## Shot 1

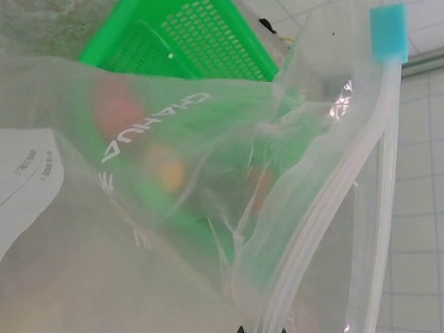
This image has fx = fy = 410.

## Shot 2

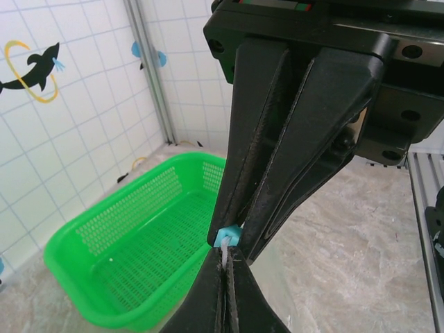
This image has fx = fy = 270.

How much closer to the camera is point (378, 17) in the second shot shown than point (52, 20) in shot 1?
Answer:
33.9 cm
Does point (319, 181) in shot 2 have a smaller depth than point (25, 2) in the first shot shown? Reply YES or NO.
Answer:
YES
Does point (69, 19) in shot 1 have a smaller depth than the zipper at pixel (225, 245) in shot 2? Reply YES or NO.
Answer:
NO
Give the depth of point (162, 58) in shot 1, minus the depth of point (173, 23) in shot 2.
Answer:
-24.0 cm
